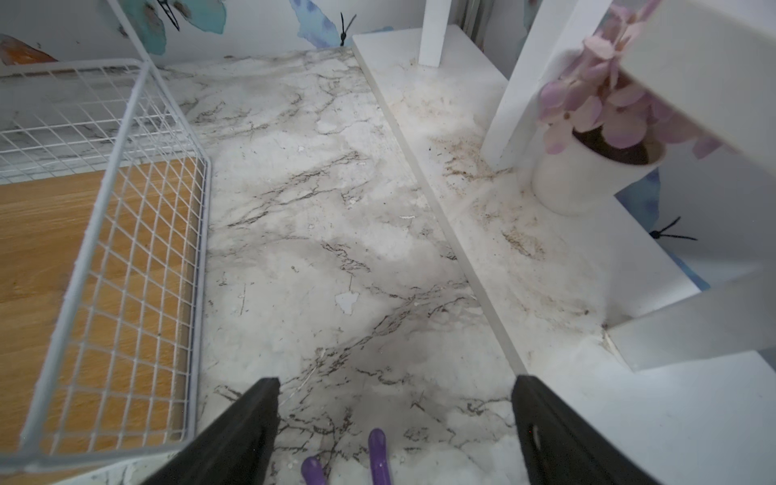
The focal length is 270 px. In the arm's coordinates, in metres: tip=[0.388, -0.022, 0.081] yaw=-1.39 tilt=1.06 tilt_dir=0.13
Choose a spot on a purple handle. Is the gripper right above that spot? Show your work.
Purple handle: pixel (378, 443)
Spot straight below the gripper: (381, 411)
Gap right in the picture: about -0.003 m
Gap up in the picture: about -0.014 m
Picture right, in the arm's axes = (cos(yaw), sin(yaw)) = (cos(-1.39), sin(-1.39)) = (0.180, -0.984)
Picture up, in the arm's axes = (-sin(yaw), cos(yaw)) = (0.984, 0.180)
Move = gap right * picture right + gap up * picture up = -0.003 * (0.180, -0.984) + (-0.014) * (0.984, 0.180) = (-0.014, 0.000) m
Target = tip + move = (0.388, -0.022) + (-0.014, 0.000) = (0.374, -0.022) m
Distance to move = sqrt((-0.014)^2 + 0.000^2) = 0.014 m
Lined up (within 0.02 m)? 0.014 < 0.02, so yes
